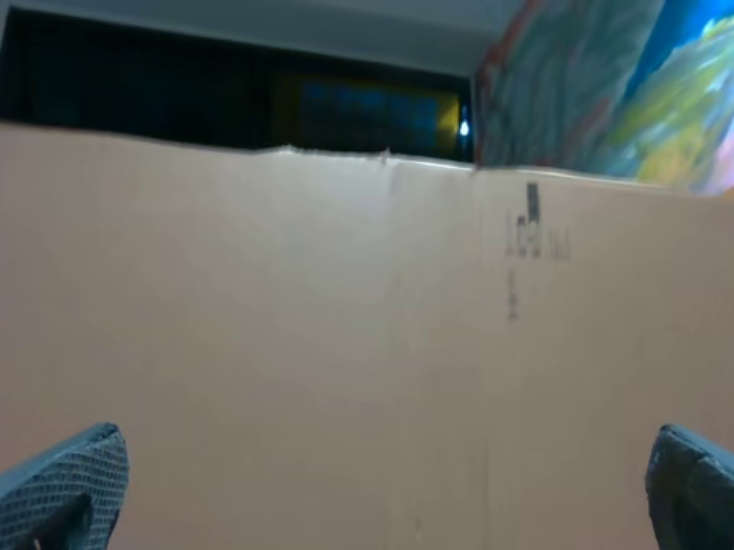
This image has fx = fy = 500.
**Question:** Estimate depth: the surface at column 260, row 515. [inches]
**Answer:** 24.2 in

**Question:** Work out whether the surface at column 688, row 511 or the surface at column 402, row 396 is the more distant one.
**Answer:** The surface at column 402, row 396

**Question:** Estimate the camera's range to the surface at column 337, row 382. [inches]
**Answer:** 26.2 in

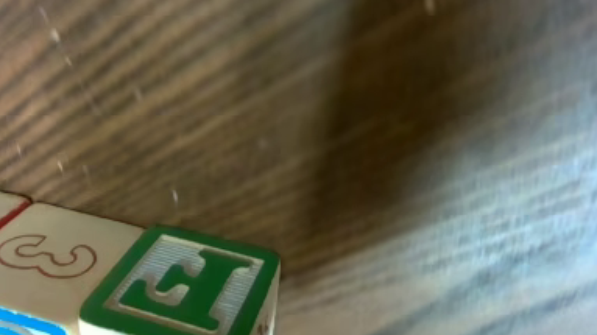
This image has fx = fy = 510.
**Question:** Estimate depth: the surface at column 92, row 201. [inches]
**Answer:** 4.3 in

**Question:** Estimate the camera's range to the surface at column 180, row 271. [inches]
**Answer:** 3.8 in

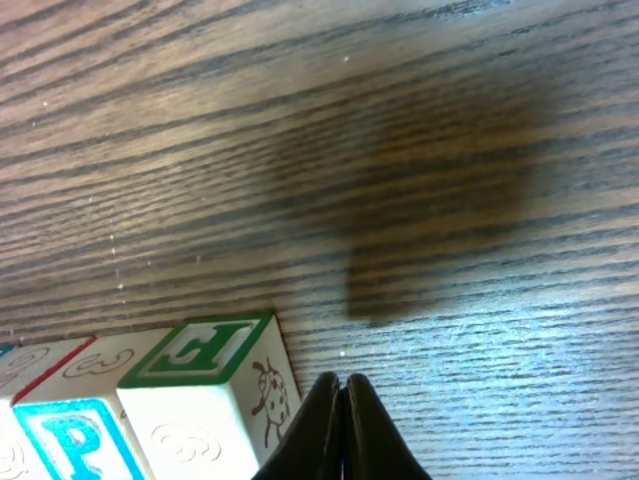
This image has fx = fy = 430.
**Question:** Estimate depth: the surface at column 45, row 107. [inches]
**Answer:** 4.4 in

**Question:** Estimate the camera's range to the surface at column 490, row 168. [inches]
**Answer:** 3.5 in

